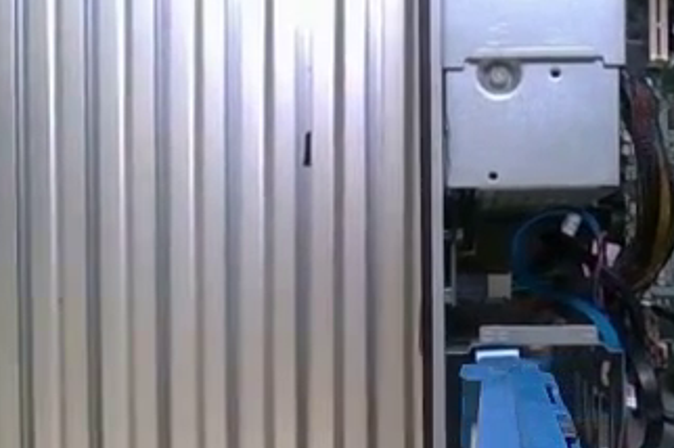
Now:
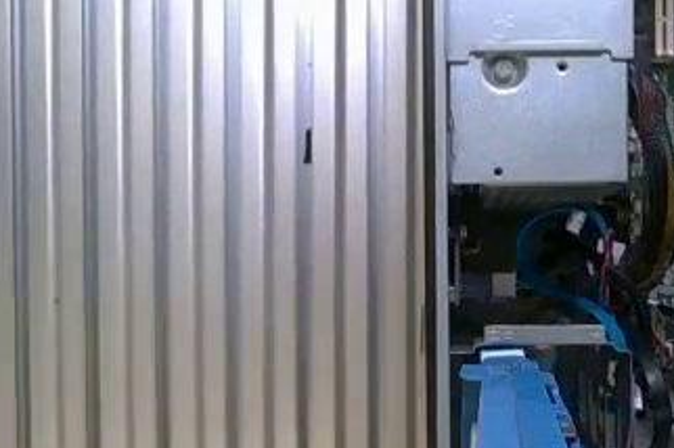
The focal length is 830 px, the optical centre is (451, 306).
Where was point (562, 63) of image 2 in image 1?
[555, 70]
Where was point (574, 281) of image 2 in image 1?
[569, 282]
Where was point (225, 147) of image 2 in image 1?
[225, 150]
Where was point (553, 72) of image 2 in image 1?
[547, 78]
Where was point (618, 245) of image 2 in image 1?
[612, 247]
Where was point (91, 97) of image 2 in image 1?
[93, 101]
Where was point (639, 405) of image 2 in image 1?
[633, 404]
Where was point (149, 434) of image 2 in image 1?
[151, 433]
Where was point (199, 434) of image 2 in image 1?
[201, 433]
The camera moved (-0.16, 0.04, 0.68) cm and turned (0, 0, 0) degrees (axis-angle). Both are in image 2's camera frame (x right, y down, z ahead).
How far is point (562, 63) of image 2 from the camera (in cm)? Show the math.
In image 1: (555, 70)
Lens distortion: small
Without the rotation = (555, 70) rotated by (0, 0, 0) degrees = (555, 70)
Shift in x = 555 - 562 = -7 px, too small to triangulate
Depth ~ 28.9 cm
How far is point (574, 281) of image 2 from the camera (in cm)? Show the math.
In image 1: (569, 282)
Lens distortion: small
Without the rotation = (569, 282) rotated by (0, 0, 0) degrees = (569, 282)
Shift in x = 569 - 574 = -5 px, too small to triangulate
Depth ~ 36.5 cm
